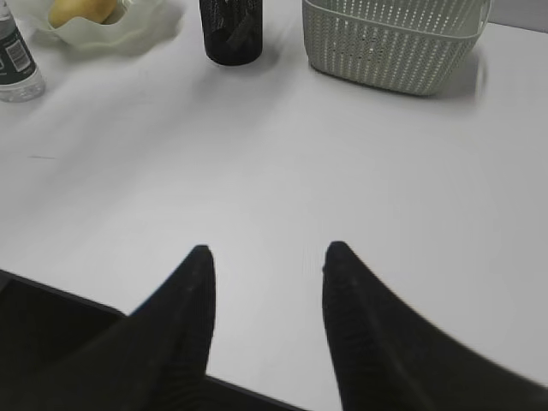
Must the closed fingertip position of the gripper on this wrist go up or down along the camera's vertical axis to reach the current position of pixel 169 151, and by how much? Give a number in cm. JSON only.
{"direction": "up", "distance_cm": 6.4}

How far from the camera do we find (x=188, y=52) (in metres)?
0.530

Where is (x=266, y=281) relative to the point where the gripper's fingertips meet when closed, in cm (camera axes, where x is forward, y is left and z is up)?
(22.4, 0.6, -5.0)

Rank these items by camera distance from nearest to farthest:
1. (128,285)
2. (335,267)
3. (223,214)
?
(335,267), (128,285), (223,214)

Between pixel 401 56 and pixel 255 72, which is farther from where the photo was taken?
pixel 255 72

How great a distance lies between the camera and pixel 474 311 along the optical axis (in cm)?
33.3

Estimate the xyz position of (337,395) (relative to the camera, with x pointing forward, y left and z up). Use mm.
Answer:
(295, -43, -143)

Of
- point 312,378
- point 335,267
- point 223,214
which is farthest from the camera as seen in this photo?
point 223,214

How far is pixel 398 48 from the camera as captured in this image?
1.447 ft

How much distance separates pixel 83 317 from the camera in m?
0.325

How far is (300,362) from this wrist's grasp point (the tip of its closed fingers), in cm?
21.3

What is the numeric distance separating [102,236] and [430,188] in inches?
12.04

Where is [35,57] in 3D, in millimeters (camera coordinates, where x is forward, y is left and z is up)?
(516, 293, 161)

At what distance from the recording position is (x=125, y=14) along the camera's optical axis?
20.84 inches

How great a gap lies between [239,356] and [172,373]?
10.01 inches

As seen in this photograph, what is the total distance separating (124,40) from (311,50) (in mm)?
238

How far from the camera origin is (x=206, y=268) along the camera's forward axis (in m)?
0.103

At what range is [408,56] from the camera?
0.445 meters

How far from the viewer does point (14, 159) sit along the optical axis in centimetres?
41.9

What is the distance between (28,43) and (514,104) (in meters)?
0.592

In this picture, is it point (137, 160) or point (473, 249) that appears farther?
point (137, 160)

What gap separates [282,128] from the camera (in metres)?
0.453

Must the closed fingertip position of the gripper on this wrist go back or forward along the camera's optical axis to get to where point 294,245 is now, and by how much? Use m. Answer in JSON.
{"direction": "forward", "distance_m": 0.245}

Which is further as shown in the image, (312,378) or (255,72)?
(255,72)

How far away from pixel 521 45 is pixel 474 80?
109 mm

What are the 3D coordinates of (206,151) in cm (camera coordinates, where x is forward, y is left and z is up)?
(43.0, 7.1, 3.9)
